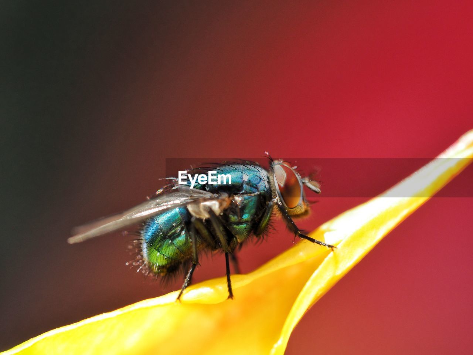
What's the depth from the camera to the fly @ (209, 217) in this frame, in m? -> ~0.04 m.
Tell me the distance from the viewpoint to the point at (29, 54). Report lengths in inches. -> ~2 in.
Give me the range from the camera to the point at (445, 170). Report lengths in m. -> ~0.03 m.
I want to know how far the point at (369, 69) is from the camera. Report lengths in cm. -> ~4 cm.
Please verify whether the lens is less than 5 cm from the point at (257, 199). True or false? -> True.
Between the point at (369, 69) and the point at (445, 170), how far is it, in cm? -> ~2 cm.
